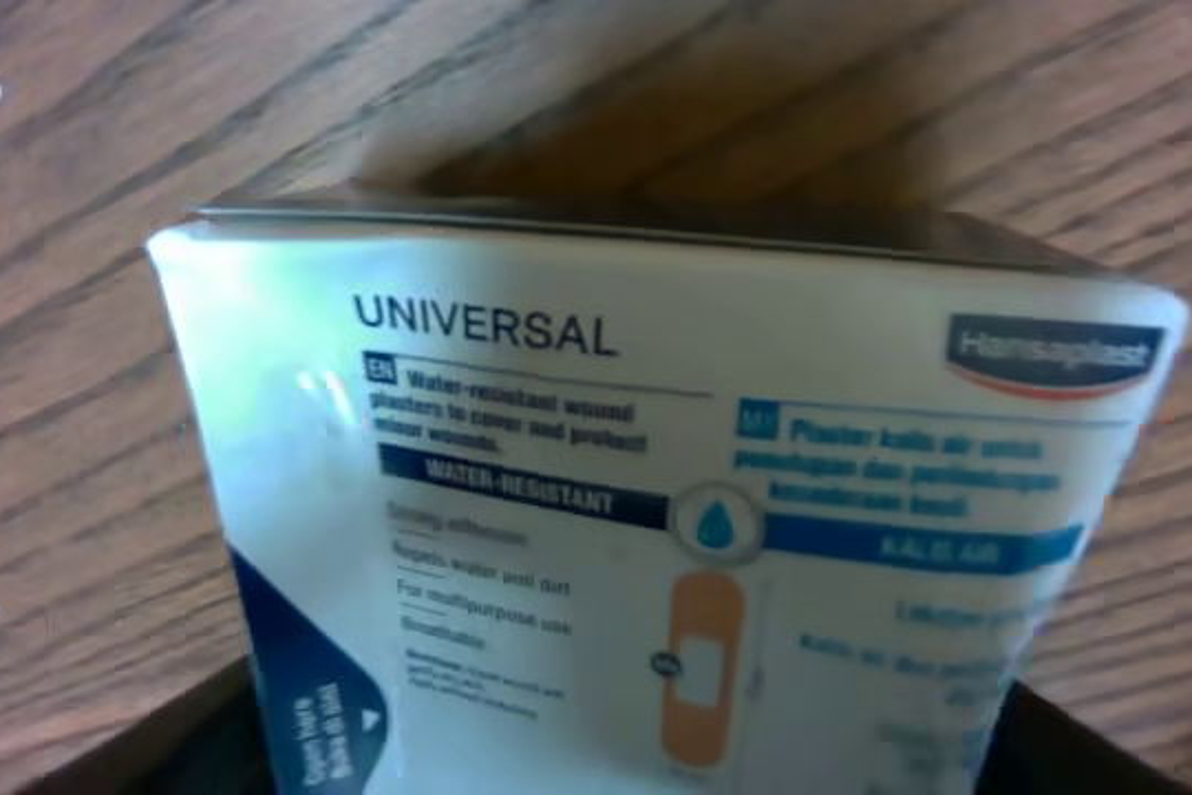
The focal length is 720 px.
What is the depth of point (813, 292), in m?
0.048
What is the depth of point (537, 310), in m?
0.053
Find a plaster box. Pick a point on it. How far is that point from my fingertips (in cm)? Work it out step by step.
Where the fingertips would meet: pixel (601, 657), depth: about 9.5 cm
Plaster box: pixel (654, 509), depth: about 5.6 cm
Forward = object depth - fingertip depth = 5.6 - 9.5 = -3.9 cm
Right of the fingertips: about 0.4 cm
Down from the fingertips: about -2.6 cm
Total distance = sqrt(forward^2 + right^2 + down^2) = sqrt((-3.9)^2 + 0.4^2 + (-2.6)^2) = 4.7 cm
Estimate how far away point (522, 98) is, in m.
0.088
